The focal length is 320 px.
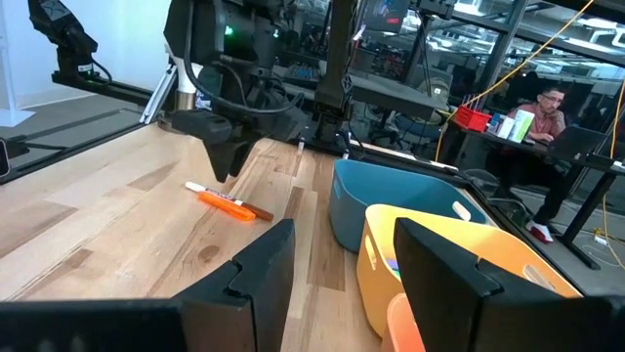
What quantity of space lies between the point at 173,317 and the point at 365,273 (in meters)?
0.304

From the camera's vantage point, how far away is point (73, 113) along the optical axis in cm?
260.0

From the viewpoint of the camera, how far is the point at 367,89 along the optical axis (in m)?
1.049

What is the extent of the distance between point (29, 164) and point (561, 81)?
4127 millimetres

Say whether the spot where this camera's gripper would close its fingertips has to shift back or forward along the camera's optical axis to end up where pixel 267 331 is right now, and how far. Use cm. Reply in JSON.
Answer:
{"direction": "back", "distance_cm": 3.8}

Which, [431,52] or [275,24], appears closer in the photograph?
[275,24]

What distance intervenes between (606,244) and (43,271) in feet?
11.467

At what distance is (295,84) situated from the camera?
3.582ft

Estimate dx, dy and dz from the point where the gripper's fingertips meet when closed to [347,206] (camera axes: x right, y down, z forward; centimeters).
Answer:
(3.0, 1.8, 27.9)

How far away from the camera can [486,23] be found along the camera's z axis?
3.010 metres

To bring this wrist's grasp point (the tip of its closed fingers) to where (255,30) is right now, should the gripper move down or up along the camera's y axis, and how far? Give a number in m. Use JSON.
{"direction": "up", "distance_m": 0.175}

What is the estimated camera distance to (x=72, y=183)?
15.36 inches

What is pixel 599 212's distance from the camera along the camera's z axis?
9.638ft

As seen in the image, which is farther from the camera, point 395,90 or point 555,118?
point 555,118

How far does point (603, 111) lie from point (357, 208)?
4118 millimetres

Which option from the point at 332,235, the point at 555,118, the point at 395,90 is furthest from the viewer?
the point at 555,118

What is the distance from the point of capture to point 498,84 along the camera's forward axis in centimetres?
308.6

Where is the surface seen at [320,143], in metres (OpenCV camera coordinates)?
(0.016, -0.080, 0.750)

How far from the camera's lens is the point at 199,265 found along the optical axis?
0.320 meters

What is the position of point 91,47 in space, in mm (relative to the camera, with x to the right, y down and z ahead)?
(-512, -298, 721)

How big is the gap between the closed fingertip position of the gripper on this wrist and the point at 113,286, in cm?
25.7

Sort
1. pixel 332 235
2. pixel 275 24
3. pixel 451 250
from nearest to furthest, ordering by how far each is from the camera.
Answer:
pixel 451 250 < pixel 275 24 < pixel 332 235

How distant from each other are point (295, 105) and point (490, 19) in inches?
136.04

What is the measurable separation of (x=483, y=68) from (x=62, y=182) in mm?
3605

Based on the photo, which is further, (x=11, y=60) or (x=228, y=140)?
(x=11, y=60)

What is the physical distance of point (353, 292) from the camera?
1.119ft

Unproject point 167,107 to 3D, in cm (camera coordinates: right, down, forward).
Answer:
(-31.0, -14.8, 66.7)
